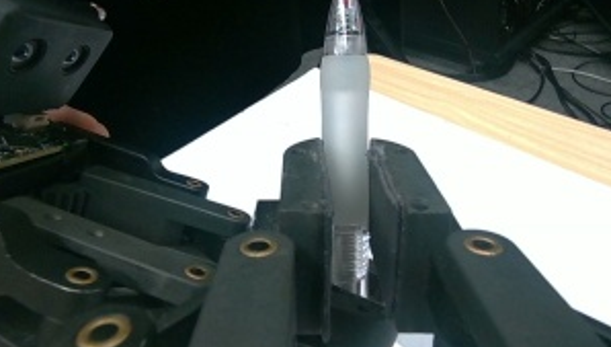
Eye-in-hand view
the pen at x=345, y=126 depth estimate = 13 centimeters
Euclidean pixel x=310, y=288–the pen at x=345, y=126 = 5 centimeters
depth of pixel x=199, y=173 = 46 centimeters
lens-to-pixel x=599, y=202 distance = 35 centimeters
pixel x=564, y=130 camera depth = 44 centimeters
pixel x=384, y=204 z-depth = 11 centimeters
